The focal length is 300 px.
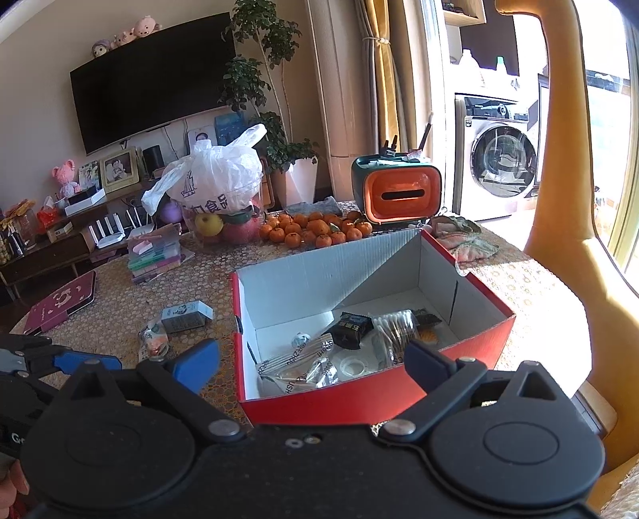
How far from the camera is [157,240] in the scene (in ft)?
2.144

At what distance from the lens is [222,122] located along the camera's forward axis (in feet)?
5.775

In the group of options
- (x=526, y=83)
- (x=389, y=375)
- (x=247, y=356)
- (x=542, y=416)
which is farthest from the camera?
(x=526, y=83)

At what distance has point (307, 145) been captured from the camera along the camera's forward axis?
1.711 metres

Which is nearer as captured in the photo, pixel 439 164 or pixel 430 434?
pixel 430 434

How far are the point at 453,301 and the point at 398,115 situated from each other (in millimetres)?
1397

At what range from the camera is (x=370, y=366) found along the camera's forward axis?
0.346m

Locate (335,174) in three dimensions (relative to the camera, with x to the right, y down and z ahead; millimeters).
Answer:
(134, -614, 1792)

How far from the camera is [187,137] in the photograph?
1.773 m

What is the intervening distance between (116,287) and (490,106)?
1.980m

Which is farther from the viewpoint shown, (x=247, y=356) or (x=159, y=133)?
(x=159, y=133)

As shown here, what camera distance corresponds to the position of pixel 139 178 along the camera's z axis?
1.769 m

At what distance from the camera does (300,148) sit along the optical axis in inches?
66.83

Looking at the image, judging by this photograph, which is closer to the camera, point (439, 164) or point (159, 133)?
point (439, 164)

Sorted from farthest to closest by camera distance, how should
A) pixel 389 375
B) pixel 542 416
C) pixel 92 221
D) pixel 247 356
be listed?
1. pixel 92 221
2. pixel 247 356
3. pixel 389 375
4. pixel 542 416

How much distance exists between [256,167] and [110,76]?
176.1 centimetres

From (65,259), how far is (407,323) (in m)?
2.319

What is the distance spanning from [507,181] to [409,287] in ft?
5.721

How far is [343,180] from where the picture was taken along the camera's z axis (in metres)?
1.778

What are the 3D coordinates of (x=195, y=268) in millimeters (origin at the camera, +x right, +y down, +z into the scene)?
(-264, -10, 628)

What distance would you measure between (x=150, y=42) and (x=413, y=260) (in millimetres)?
2062

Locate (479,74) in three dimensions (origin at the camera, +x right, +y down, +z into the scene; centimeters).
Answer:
(97.8, -117.1, 125.9)

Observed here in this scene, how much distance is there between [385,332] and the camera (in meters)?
0.343
